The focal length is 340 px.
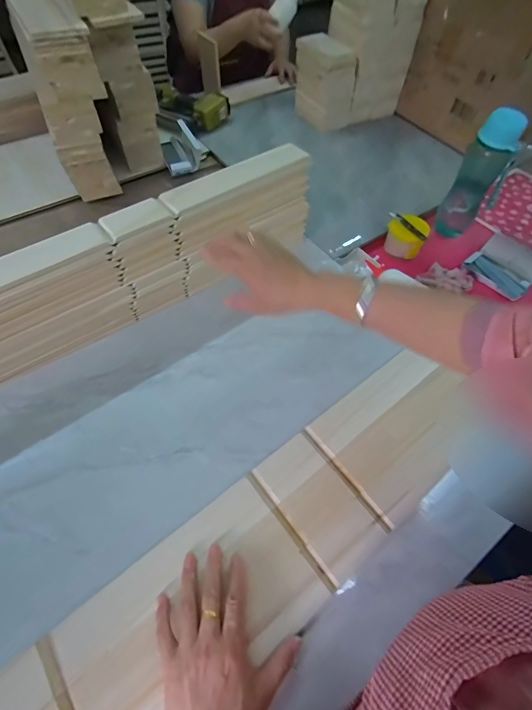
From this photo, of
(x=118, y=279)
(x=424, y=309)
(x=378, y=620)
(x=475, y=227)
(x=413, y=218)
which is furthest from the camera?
(x=475, y=227)

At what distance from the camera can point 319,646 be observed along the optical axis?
37.6cm

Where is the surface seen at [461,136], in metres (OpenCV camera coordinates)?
(0.548, -0.612, 0.956)

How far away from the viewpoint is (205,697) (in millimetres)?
320

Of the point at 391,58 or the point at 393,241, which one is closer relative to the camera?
the point at 393,241

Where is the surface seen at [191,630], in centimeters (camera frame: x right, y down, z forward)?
(-7.7, 28.4, 35.3)

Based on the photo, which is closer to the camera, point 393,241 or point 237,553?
point 237,553

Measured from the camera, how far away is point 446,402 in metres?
0.49

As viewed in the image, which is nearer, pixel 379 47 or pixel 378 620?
pixel 378 620

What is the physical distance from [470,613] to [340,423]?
30.2 cm

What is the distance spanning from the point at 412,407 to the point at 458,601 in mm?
275

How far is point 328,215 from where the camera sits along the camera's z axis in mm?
824

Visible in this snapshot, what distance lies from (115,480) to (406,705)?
39.5cm

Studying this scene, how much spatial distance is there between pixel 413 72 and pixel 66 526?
1.32 meters

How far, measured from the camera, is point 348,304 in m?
0.38

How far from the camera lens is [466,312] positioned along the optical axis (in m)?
0.33

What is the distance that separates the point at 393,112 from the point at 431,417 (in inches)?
40.04

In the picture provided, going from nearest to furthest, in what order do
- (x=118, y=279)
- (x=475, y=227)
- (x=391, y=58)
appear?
1. (x=118, y=279)
2. (x=475, y=227)
3. (x=391, y=58)

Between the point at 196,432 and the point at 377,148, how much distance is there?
0.92 m

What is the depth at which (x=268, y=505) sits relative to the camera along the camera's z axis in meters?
0.45

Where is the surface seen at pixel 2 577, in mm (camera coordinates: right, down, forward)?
(-314, 266, 407)

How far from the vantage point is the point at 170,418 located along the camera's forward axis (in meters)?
0.52

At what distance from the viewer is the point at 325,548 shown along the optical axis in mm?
427
